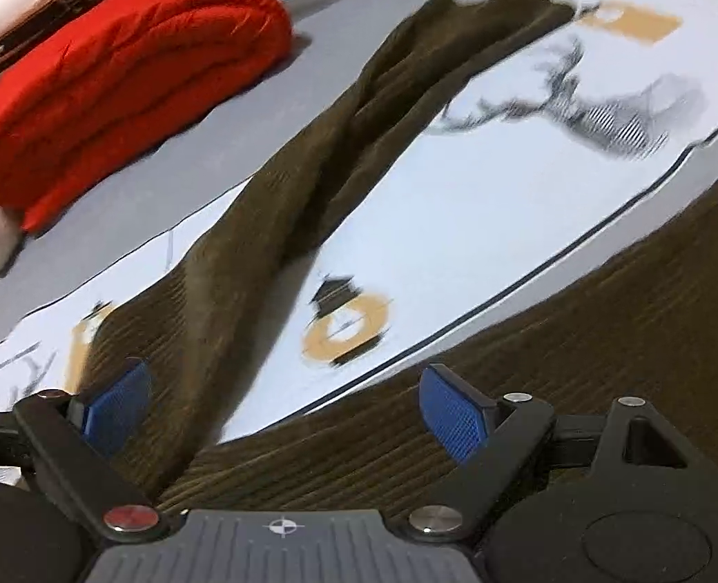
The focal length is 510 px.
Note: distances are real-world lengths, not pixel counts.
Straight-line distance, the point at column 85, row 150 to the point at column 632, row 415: 85.1 cm.
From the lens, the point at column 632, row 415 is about 8.8 cm away.
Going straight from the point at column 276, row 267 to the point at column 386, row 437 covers 18.8 cm.
